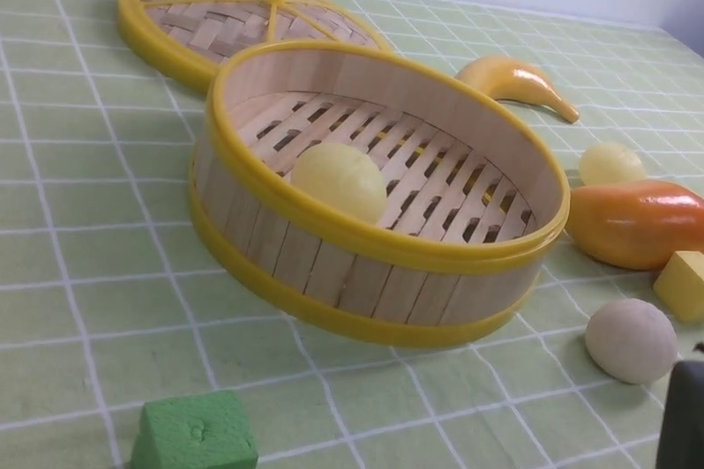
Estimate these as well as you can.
[request] With one ping from a sonar on the camera, would it pick up the echo off the mango located at (643, 219) after the one off the green cube located at (197, 449)?
[reply] yes
[request] Which direction, right or left as seen in the image, should the mango located at (643, 219) be nudged to get it closer to the green cube located at (197, 449)?
[reply] left
[request] If the image is turned a quarter turn clockwise, does the mango located at (643, 219) end up lower or higher than the green cube located at (197, 449)?
[reply] lower
[request] If a ripple spread out evenly in all directions from the camera, which object would it pass second, the green cube located at (197, 449) or the mango located at (643, 219)?
[reply] the mango
